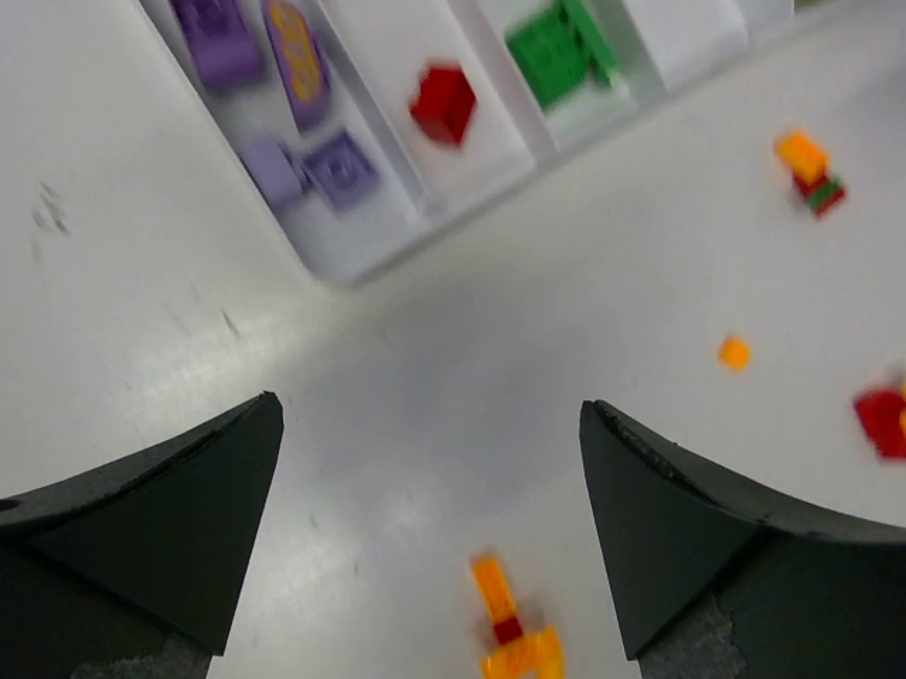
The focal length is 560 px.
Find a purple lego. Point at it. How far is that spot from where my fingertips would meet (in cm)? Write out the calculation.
Where the fingertips would meet: pixel (429, 408), depth ≈ 14.9 cm
Purple lego: pixel (300, 62), depth ≈ 27.9 cm
Ahead = object depth - fingertip depth = 27.9 - 14.9 = 13.0 cm
Right of the fingertips ≈ -7.1 cm
Down from the fingertips ≈ -16.0 cm
Distance = √(ahead² + right² + down²) = √(13.0² + (-7.1)² + (-16.0)²) = 21.8 cm
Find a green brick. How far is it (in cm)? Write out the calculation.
Location: (552, 62)
Opposite edges: (522, 73), (575, 40)
Apparent size = √((575 - 522)² + (73 - 40)²) = 62 px
Physical size ≈ 3.6 cm
Depth = focal length × physical size / apparent size = 560 × 3.6 / 62 = 32.5 cm
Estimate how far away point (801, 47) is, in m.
0.383
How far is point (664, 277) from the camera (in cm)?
36.2
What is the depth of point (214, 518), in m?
0.109
